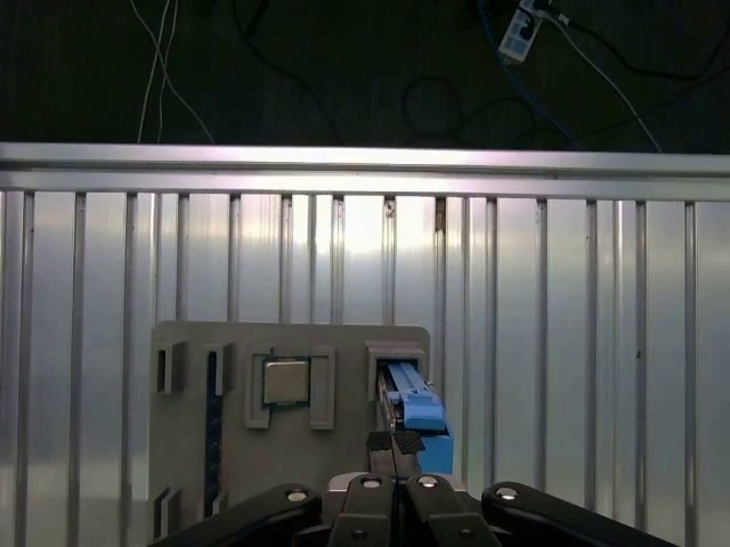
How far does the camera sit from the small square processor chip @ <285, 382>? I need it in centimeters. 32.9 cm
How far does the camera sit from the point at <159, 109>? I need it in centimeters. 118.6 cm
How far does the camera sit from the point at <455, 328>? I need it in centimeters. 35.2 cm
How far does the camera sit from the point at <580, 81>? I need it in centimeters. 120.4 cm
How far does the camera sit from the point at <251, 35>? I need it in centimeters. 118.9 cm
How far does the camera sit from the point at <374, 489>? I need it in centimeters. 11.1 cm
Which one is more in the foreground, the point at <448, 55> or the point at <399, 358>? The point at <399, 358>
